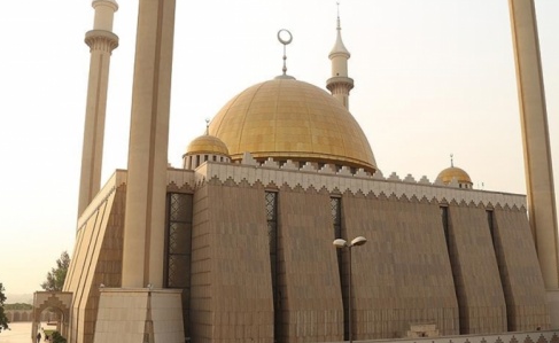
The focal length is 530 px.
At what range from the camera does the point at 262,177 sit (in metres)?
36.0

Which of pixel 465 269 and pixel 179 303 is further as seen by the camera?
pixel 465 269

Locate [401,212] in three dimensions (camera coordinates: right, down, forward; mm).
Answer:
(9334, 3176, 40179)

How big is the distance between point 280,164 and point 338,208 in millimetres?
8337

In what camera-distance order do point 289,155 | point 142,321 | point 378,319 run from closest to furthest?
point 142,321
point 378,319
point 289,155

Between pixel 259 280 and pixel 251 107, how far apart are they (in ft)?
69.2

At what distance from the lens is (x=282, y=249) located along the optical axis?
3470cm

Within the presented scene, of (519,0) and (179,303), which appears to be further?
(519,0)

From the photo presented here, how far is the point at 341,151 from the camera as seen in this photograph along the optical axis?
157 ft

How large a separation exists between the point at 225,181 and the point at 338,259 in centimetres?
983

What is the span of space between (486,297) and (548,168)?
14017 mm

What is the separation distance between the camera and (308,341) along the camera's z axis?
3292 centimetres

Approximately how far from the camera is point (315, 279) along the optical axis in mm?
34490

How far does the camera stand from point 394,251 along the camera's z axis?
126ft

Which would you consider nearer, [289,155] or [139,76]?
[139,76]

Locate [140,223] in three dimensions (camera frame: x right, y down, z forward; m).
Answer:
(-8.59, 3.21, 32.85)

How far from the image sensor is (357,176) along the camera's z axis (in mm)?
39986

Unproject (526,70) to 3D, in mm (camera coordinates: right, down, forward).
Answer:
(22523, -9206, 47906)

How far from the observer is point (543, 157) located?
46.4 m

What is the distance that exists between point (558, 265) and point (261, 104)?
30.2 metres

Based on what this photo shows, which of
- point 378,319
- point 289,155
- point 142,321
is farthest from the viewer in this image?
point 289,155

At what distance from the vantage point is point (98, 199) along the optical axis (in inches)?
1701

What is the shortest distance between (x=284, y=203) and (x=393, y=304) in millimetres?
10522
